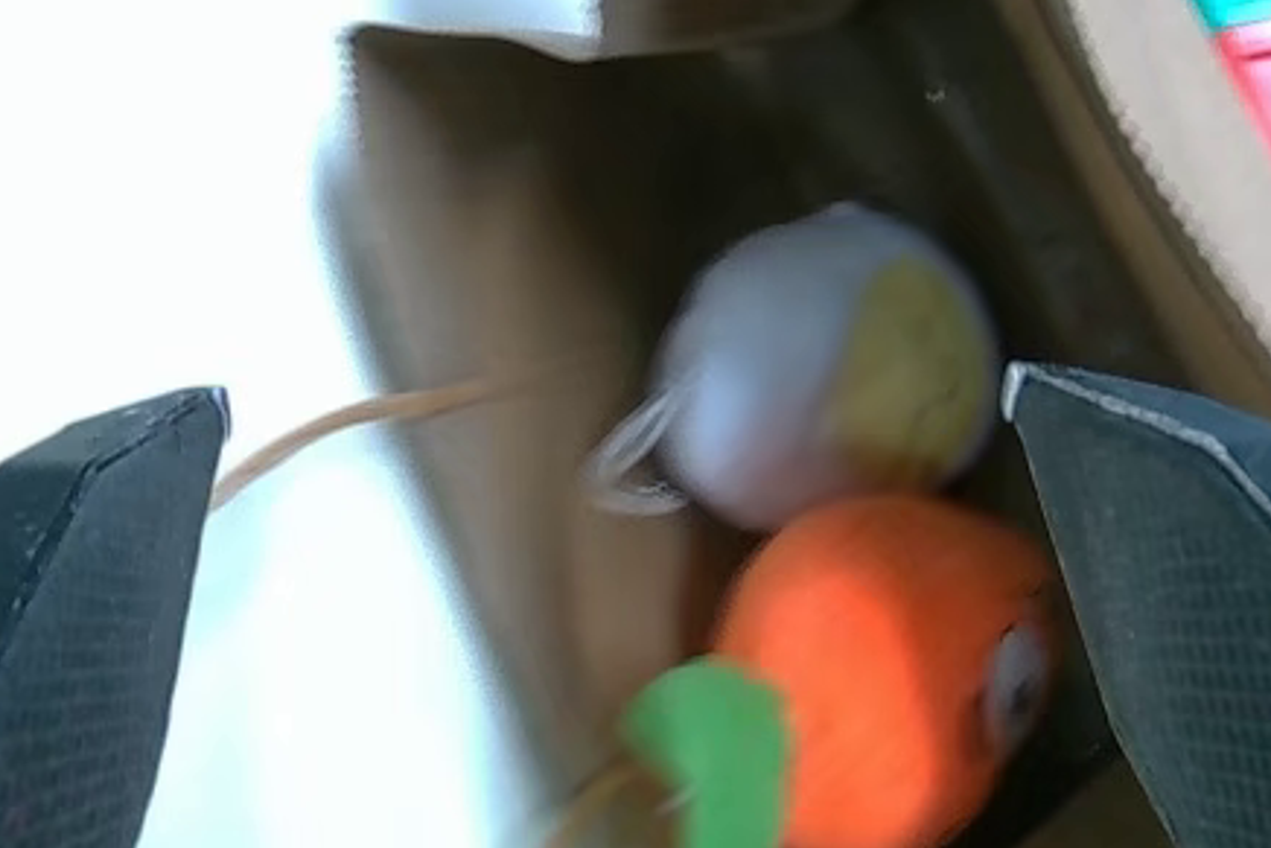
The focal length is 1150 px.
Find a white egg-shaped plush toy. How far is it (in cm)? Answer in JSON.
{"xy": [829, 359], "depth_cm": 20.3}
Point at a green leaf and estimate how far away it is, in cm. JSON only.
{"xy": [706, 724], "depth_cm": 16.5}
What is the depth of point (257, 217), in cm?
20.5
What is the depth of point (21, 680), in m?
0.064
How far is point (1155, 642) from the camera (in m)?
0.080
